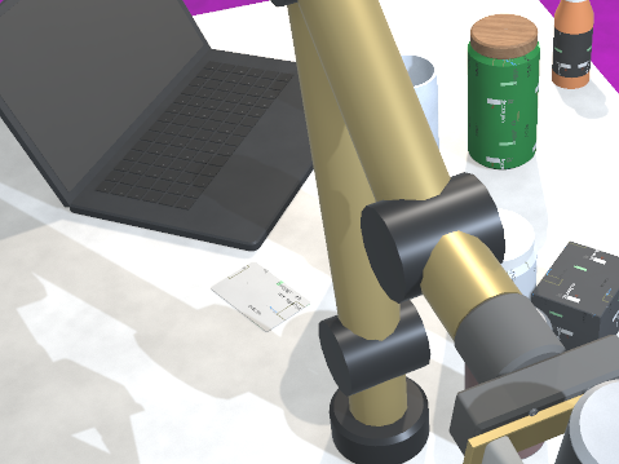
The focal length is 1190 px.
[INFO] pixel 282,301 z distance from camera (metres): 1.11
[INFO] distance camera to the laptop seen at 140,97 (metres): 1.34
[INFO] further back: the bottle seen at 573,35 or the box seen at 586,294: bottle
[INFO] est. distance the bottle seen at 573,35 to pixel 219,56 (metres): 0.42
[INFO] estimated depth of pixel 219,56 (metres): 1.44
